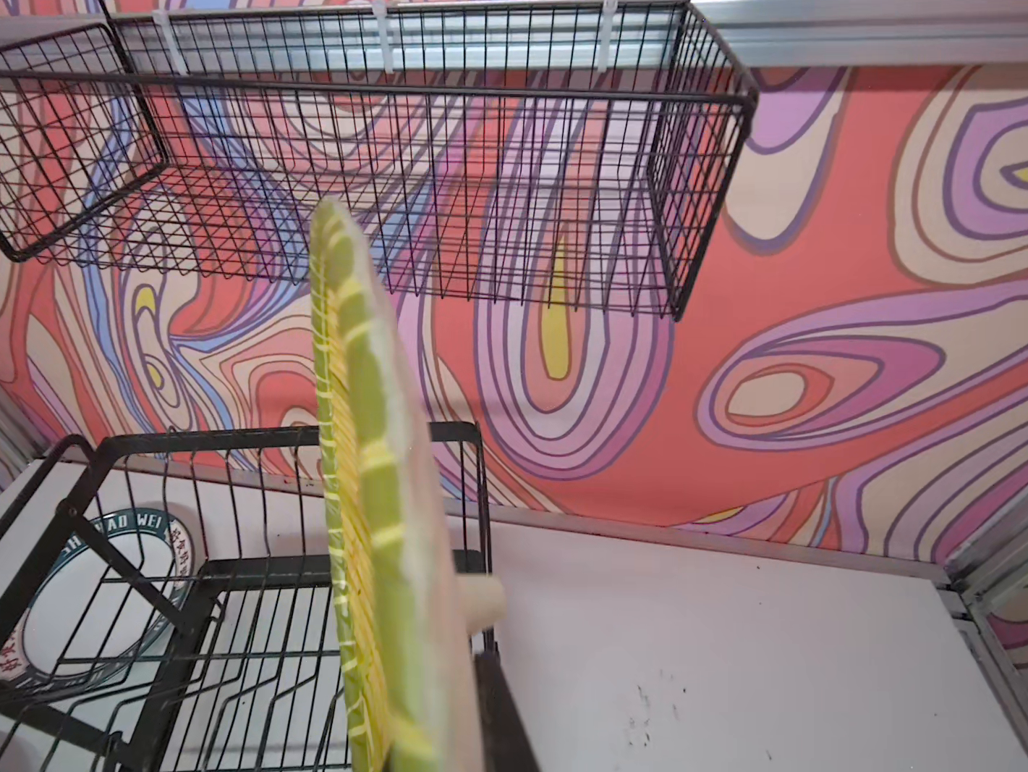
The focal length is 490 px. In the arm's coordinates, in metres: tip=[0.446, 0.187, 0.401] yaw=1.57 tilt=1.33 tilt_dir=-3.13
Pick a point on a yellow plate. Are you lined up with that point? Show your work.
Yellow plate: pixel (385, 534)
Where the gripper would land if lowered straight down: (444, 682)
Offset right in the picture ≈ -0.006 m
Offset up in the picture ≈ 0.002 m
Picture right, in the arm's axes = (cos(yaw), sin(yaw)) = (cos(1.57), sin(1.57)) = (0.001, 1.000)
Picture up, in the arm's axes = (-sin(yaw), cos(yaw)) = (-1.000, 0.001)
Move = offset right × picture right + offset up × picture up = -0.006 × (0.001, 1.000) + 0.002 × (-1.000, 0.001) = (-0.002, -0.006) m
Goal = tip + move = (0.446, 0.187) + (-0.002, -0.006) = (0.444, 0.181) m
Length of the move = √((-0.002)² + (-0.006)²) = 0.006 m
Lined up (within 0.02 m)? 0.006 < 0.02, so yes
